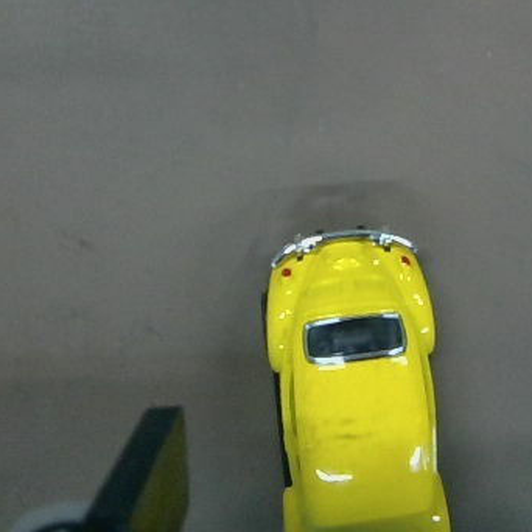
[request] Estimate how far from the lens the yellow beetle car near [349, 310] is.
[reply] 183 mm.
[request] Align with the yellow beetle car: left or right?
[reply] Left.
